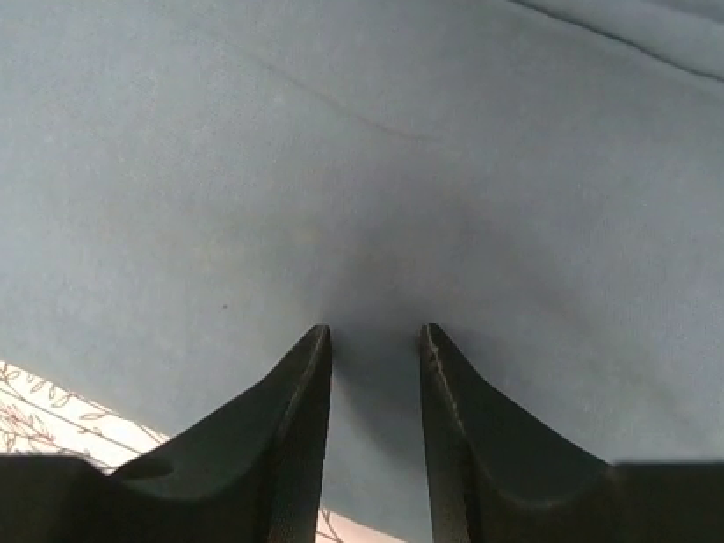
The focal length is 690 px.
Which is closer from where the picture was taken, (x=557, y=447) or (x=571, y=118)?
(x=557, y=447)

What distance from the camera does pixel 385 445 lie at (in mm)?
166

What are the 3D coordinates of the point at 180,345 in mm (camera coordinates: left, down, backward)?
(44, 18, -171)

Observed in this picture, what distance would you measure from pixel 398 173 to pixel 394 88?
17mm

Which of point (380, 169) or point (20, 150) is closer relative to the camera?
point (380, 169)

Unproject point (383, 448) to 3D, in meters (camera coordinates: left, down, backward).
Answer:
(-0.005, 0.042, -0.166)

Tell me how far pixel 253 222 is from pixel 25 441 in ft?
0.344

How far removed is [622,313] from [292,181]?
2.89 inches

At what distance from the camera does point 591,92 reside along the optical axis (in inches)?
4.89

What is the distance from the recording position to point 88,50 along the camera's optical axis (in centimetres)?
14.8

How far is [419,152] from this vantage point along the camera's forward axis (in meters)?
0.137

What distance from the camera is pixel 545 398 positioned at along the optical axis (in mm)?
150

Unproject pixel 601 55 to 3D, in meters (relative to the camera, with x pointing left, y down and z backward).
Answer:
(-0.043, -0.039, -0.121)

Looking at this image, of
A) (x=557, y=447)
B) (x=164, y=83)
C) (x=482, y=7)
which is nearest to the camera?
(x=557, y=447)

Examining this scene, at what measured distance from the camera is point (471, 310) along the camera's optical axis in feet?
0.482

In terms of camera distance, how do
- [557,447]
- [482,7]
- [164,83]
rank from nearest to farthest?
[557,447] → [482,7] → [164,83]

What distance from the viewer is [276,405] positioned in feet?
0.324

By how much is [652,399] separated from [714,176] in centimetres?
4.9

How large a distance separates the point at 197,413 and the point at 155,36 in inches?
3.62

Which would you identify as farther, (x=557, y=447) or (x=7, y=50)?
(x=7, y=50)

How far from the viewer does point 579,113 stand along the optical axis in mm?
126

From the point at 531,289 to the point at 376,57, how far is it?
0.056 m

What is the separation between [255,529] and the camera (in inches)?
2.65
